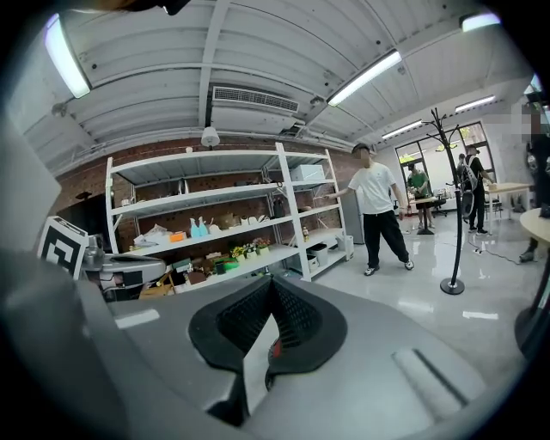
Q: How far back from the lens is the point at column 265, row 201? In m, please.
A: ~2.09 metres
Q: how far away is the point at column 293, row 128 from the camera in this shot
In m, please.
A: ~2.19 metres
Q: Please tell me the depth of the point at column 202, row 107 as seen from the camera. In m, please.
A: ~1.25 metres
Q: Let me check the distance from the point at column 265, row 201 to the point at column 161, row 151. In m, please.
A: ~1.79 metres
